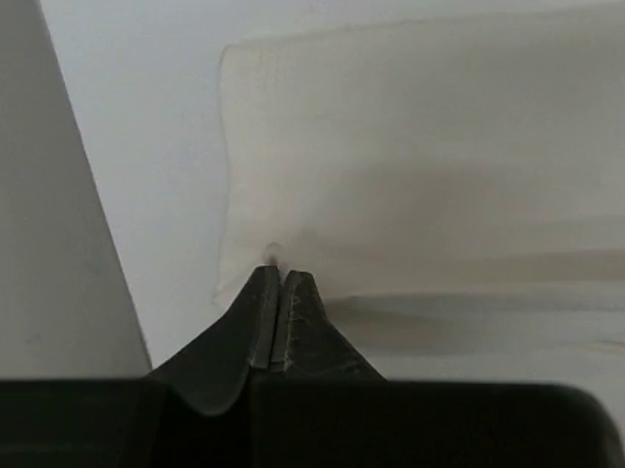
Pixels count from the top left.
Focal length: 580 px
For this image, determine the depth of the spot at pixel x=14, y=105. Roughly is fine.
around 266 millimetres
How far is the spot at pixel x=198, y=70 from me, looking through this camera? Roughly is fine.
around 206 millimetres
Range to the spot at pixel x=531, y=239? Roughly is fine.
around 184 millimetres
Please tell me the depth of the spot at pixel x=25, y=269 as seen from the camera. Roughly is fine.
around 293 millimetres
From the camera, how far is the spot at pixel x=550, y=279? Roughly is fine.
around 187 millimetres
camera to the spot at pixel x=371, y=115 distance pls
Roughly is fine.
around 187 millimetres
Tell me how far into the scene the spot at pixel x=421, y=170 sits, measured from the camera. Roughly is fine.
around 189 millimetres
